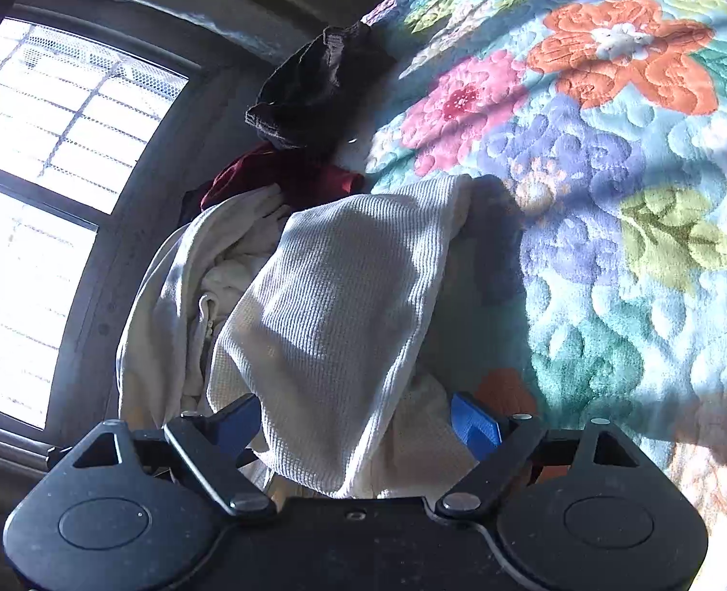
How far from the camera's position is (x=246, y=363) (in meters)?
0.21

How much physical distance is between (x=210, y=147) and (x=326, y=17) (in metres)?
0.62

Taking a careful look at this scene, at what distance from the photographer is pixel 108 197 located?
105.2 cm

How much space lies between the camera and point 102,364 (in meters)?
0.81

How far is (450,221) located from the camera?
23.0cm

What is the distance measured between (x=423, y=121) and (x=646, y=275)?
0.904ft

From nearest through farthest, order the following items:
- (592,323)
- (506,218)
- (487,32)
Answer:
1. (592,323)
2. (506,218)
3. (487,32)

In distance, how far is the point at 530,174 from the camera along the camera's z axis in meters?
0.22

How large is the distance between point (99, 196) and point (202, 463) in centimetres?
140.3

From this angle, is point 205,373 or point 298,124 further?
point 298,124

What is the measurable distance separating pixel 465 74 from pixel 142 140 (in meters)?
1.32

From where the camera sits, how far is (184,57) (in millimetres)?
995

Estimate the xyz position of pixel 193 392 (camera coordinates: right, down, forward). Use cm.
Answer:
(-20.4, 11.4, 38.6)

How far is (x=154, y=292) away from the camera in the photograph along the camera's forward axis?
1.385 feet

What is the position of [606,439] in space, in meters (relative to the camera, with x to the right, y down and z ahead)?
(0.064, 0.036, 0.073)

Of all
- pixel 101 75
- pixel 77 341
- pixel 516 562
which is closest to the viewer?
pixel 516 562

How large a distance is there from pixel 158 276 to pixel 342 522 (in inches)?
18.60

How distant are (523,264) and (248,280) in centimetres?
28.4

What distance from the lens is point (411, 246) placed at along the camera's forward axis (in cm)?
23.1

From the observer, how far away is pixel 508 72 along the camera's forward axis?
10.29 inches

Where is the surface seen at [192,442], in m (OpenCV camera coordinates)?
(-0.041, 0.035, 0.075)

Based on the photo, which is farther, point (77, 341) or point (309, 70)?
point (77, 341)

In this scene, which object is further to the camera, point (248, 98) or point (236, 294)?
point (248, 98)
